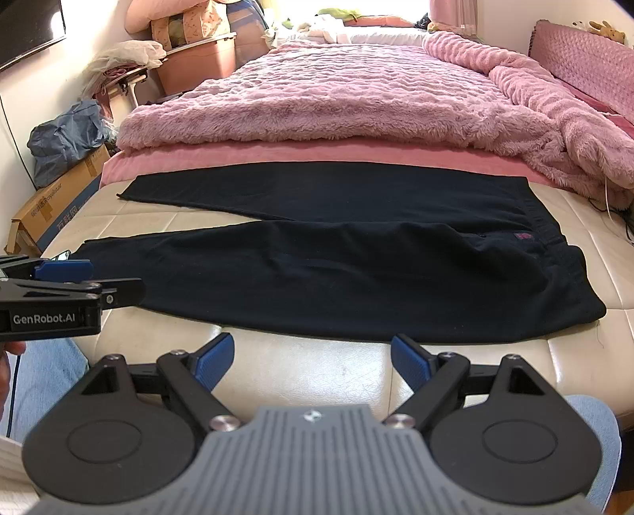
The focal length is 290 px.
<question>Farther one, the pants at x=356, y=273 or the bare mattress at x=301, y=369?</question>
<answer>The pants</answer>
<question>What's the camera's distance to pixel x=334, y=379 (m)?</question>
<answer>0.284 metres</answer>
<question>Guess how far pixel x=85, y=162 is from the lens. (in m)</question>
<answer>1.171 metres</answer>
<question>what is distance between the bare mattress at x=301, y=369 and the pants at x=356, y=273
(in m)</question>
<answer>0.135 metres</answer>
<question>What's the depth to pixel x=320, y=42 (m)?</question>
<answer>1.811 metres</answer>
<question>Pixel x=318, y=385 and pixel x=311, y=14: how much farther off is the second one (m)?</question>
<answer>1.643 metres</answer>
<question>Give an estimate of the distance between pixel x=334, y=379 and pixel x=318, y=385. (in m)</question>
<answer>0.017 metres</answer>
